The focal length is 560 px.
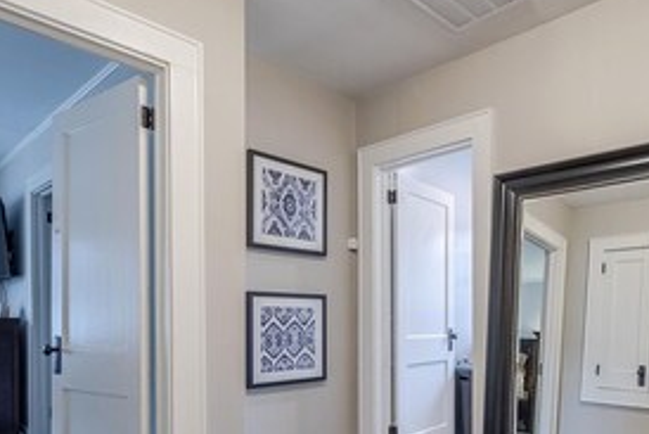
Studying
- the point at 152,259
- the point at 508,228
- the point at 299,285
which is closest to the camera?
the point at 152,259

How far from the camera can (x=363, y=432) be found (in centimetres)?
333

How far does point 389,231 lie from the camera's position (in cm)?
359

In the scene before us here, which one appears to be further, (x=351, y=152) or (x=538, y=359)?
(x=351, y=152)

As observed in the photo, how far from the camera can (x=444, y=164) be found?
14.7ft

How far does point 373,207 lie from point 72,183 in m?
1.67

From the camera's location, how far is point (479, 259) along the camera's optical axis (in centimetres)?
290

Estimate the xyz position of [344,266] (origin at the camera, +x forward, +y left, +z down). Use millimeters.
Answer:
(3536, -147, 348)

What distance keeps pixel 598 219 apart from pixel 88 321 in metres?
2.35

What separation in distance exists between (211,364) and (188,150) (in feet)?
2.87

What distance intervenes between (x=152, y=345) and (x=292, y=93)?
1780mm

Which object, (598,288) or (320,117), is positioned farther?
(320,117)

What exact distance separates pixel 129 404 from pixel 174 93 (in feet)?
4.14

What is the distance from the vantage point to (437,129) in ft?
10.7

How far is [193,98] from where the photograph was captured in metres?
2.43

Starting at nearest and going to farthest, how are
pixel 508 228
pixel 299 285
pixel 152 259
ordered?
pixel 152 259 → pixel 508 228 → pixel 299 285

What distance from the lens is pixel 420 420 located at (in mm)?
3647

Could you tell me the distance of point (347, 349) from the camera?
11.3 feet

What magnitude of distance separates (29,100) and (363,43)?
2422mm

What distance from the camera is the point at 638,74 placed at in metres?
2.45

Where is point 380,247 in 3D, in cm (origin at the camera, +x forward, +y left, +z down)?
(350, -37, 23)

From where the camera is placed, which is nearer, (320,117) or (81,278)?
(81,278)

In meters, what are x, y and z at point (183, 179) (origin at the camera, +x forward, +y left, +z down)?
(2.35, 0.55, -0.12)
